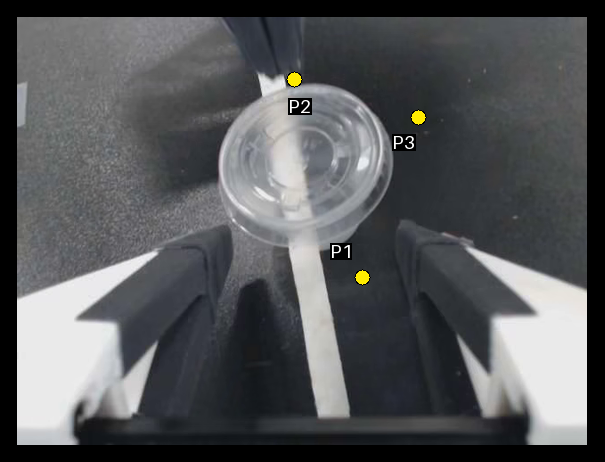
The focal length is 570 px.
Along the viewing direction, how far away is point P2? In this image, the depth of point P2 is roughly 20.2 cm.
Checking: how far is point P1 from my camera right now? The image puts point P1 at a depth of 16.7 cm.
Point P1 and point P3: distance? The segment joining point P1 and point P3 has a length of 5.8 cm.
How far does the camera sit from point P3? From where the picture was taken, point P3 is about 18.6 cm away.
